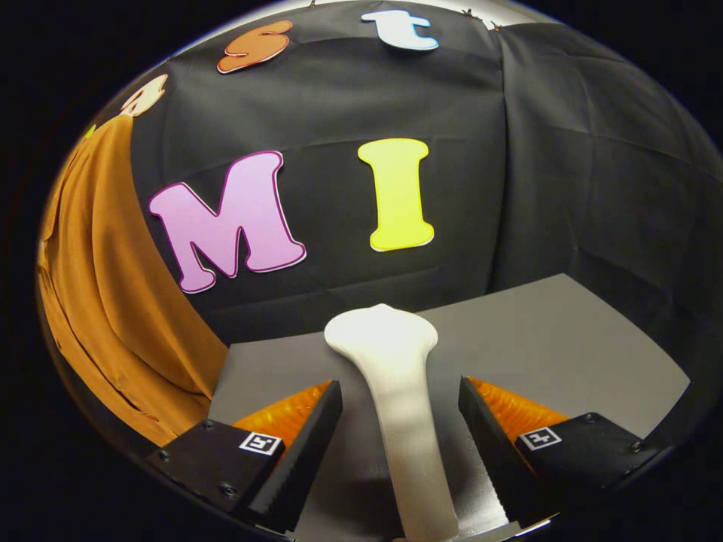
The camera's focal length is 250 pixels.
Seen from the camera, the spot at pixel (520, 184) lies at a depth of 58 cm.
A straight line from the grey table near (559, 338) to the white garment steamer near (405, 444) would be 21 cm long.
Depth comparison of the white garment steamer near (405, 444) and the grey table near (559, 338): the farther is the grey table.
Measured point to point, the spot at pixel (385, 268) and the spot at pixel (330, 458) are 57 cm apart.
